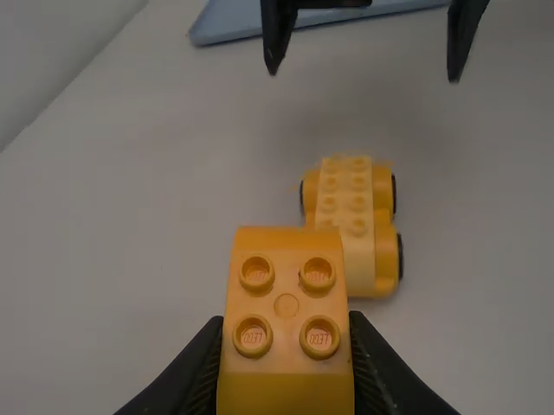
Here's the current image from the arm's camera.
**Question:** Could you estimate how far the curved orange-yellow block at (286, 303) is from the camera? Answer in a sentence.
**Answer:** The camera is separated from the curved orange-yellow block at (286, 303) by 8.7 cm.

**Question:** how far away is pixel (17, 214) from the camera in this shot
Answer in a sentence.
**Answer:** The depth at pixel (17, 214) is 31.5 cm.

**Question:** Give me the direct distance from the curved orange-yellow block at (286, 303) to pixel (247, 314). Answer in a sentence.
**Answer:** The actual distance between the curved orange-yellow block at (286, 303) and pixel (247, 314) is close to 1.1 cm.

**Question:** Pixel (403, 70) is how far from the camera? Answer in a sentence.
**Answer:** The depth at pixel (403, 70) is 34.1 cm.

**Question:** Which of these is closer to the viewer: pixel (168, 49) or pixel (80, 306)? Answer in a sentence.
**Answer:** Of pixel (80, 306) and pixel (168, 49), the one nearer the lens is pixel (80, 306).

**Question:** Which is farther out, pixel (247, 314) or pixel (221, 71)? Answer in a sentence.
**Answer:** Comparing how far pixel (247, 314) and pixel (221, 71) are from the camera, the farther is pixel (221, 71).

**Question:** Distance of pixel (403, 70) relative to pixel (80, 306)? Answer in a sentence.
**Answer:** The Euclidean distance from pixel (80, 306) to pixel (403, 70) measures 35.3 cm.

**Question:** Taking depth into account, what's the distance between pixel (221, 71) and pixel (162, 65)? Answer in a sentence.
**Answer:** The Euclidean distance from pixel (221, 71) to pixel (162, 65) measures 11.2 cm.

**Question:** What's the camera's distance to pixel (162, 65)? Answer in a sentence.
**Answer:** Pixel (162, 65) sits 47.6 cm from the camera.

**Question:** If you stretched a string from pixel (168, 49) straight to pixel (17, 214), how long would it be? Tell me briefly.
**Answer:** Straight-line distance, pixel (168, 49) to pixel (17, 214): 32.4 cm.

